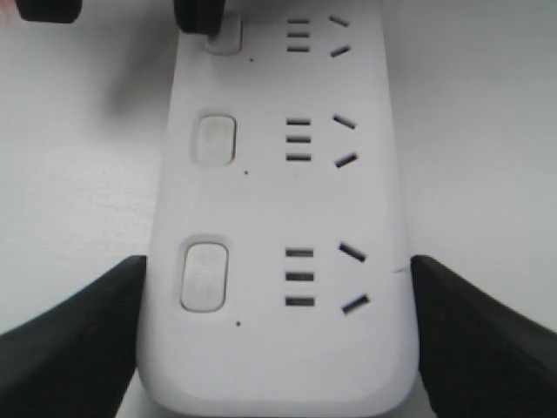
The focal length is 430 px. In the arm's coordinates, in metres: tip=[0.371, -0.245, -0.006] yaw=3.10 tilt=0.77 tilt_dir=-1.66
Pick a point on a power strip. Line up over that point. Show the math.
Power strip: pixel (262, 210)
Spot straight below the gripper: (282, 303)
Offset right in the image: about -0.006 m
Offset up in the image: about 0.024 m
Image right, in the arm's axes = (cos(yaw), sin(yaw)) = (cos(3.10), sin(3.10)) = (-0.999, 0.042)
Image up, in the arm's axes = (-sin(yaw), cos(yaw)) = (-0.042, -0.999)
Move = offset right * image right + offset up * image up = -0.006 * (-0.999, 0.042) + 0.024 * (-0.042, -0.999) = (0.005, -0.024) m
New position = tip + move = (0.371, -0.245) + (0.005, -0.024) = (0.376, -0.269) m
Length of the move = sqrt(0.005^2 + (-0.024)^2) = 0.025 m
Lined up before the move (within 0.02 m)? 0.025 >= 0.02, so no
